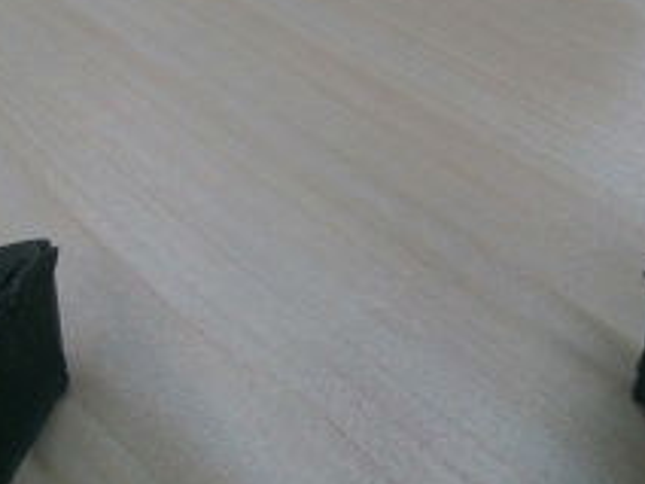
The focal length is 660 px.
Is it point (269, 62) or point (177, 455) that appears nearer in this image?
point (177, 455)

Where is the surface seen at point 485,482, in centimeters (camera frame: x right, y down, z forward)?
(2.3, 3.4, 9.6)

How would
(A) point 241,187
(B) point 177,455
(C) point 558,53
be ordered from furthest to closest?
(C) point 558,53 → (A) point 241,187 → (B) point 177,455

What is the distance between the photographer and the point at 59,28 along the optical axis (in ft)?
0.465

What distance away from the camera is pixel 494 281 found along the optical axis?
113 mm

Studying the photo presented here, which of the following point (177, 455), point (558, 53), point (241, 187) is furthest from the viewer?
point (558, 53)

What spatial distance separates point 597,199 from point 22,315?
0.099 meters

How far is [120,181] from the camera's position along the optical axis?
0.396 feet

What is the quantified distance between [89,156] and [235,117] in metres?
0.029

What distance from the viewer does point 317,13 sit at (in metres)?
0.148

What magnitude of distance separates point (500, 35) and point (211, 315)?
0.295 feet

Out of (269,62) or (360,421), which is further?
(269,62)

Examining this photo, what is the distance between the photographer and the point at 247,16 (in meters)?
0.146

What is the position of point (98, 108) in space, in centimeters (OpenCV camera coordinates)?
(-4.5, -2.7, 13.0)

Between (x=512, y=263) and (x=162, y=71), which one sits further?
(x=162, y=71)

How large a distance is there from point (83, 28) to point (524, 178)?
0.099 m

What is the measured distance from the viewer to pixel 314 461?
96 mm

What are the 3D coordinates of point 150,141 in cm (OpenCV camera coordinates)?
(-3.3, -1.9, 12.6)

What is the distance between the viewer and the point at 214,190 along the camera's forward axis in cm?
12.1

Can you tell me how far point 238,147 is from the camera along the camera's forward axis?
0.126m

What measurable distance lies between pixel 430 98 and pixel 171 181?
55mm

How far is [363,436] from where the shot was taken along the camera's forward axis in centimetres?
9.8
